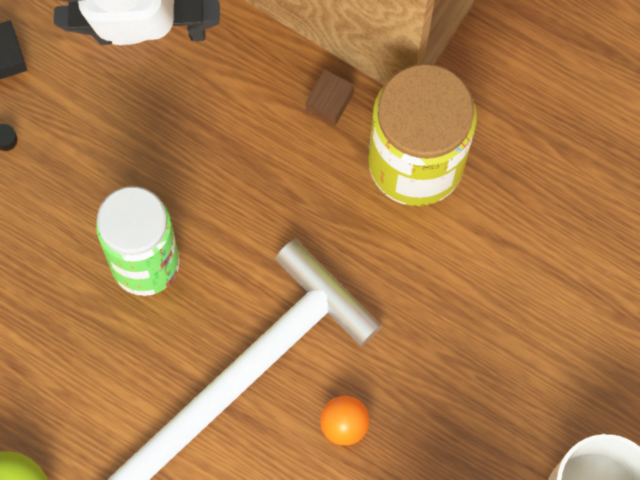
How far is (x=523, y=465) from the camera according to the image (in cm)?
178.3

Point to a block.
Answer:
(329,97)

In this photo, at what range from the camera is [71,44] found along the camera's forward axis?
6.165 ft

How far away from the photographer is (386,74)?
6.042ft

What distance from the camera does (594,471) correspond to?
1.778 metres

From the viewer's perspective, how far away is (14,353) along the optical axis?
180.5cm

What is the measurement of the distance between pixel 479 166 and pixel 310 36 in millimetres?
197

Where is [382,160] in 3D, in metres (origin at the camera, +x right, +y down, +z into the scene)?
(0.054, -0.069, 1.758)

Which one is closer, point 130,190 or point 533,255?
point 130,190

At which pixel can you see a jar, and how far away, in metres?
[421,134], 1.699 metres

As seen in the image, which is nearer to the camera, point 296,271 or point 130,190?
point 130,190

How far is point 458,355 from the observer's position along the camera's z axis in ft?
5.931

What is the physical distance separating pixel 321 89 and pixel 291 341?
0.234 m

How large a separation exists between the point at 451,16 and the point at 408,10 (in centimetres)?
21.2

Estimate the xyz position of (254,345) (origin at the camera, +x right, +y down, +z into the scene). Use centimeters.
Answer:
(-5.8, 9.3, 178.7)

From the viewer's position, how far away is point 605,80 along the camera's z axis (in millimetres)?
1874

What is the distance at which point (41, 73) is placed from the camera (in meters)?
1.872

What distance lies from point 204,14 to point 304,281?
37.5cm
